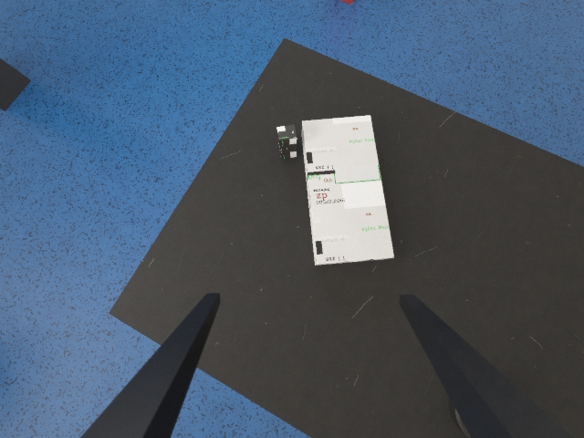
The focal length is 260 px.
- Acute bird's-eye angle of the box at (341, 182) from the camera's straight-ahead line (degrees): 1
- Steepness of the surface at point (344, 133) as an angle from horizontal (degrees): 0
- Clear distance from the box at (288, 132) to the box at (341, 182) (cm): 1.3
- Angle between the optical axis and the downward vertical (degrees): 12
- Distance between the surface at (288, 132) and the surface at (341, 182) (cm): 11.6
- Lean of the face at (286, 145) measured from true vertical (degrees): 0
